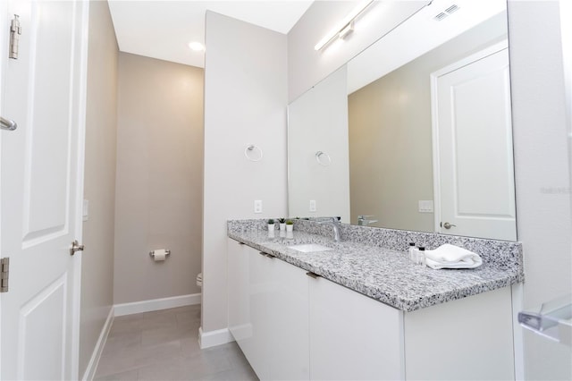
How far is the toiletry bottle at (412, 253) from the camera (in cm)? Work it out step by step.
Endpoints: (413, 242), (411, 261)
True size ≈ 8.4 cm
Apparent size = √((413 − 411)² + (261 − 242)²) = 19 px
Focal length ≈ 260 px
Depth = focal length × true size ÷ apparent size = 260 × 8.4 ÷ 19 = 114.9 cm
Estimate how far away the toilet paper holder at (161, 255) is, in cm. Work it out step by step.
Endpoints: (149, 253), (170, 253)
True size ≈ 23.4 cm
Apparent size = 170 − 149 = 21 px
Depth = focal length × true size ÷ apparent size = 260 × 23.4 ÷ 21 = 289.7 cm
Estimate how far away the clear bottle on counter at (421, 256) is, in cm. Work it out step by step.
Endpoints: (421, 246), (421, 264)
True size ≈ 7.6 cm
Apparent size = 264 − 246 = 18 px
Depth = focal length × true size ÷ apparent size = 260 × 7.6 ÷ 18 = 109.8 cm
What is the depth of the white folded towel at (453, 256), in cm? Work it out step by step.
Endpoints: (424, 259), (481, 258)
True size ≈ 21.7 cm
Apparent size = √((481 − 424)² + (259 − 258)²) = 57 px
Depth = focal length × true size ÷ apparent size = 260 × 21.7 ÷ 57 = 99.0 cm
